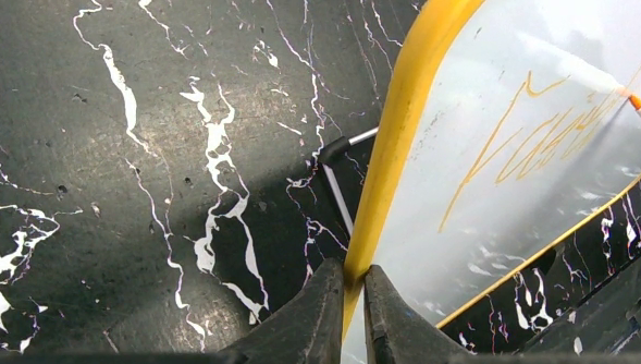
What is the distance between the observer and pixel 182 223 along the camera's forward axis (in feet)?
0.921

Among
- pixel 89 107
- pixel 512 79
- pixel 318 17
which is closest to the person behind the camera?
pixel 512 79

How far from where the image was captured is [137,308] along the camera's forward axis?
0.266 metres

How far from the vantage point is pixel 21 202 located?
24.9 cm

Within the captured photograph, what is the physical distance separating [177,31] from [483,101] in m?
0.232

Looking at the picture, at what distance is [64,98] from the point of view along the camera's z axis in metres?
0.262

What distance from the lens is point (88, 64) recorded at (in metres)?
0.268

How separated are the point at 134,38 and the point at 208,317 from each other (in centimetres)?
16.6

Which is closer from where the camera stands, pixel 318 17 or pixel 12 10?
pixel 12 10

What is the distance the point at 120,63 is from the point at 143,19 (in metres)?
0.030

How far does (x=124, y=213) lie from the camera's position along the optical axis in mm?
268

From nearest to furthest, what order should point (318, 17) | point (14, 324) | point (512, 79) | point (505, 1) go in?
point (505, 1)
point (512, 79)
point (14, 324)
point (318, 17)

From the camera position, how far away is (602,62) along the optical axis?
130 millimetres

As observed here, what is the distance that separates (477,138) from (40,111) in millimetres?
232

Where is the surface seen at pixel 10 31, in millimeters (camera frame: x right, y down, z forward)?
(-156, -76, 255)

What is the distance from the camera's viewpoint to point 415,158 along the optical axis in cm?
10.4

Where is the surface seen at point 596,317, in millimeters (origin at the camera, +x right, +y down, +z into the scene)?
(272, 133, 431)

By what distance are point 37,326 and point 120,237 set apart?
5.9cm

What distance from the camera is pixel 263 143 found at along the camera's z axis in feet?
1.005

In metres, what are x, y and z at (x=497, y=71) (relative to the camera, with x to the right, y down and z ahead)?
(0.038, -0.023, 0.099)

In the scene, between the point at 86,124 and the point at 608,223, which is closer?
the point at 86,124

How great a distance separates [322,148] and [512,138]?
198 millimetres

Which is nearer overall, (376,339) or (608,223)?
(376,339)
